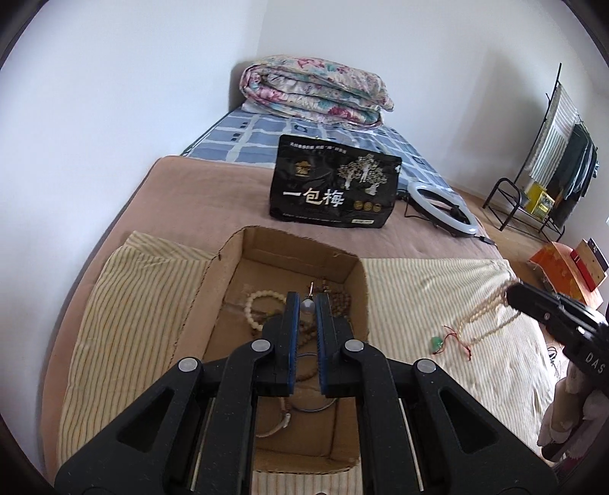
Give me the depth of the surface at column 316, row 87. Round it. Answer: approximately 93 cm
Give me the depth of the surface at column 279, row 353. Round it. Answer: approximately 8 cm
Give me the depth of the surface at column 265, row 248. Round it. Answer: approximately 32 cm
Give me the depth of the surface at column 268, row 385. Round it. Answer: approximately 7 cm
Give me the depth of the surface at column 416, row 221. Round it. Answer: approximately 54 cm
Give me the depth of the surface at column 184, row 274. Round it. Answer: approximately 29 cm
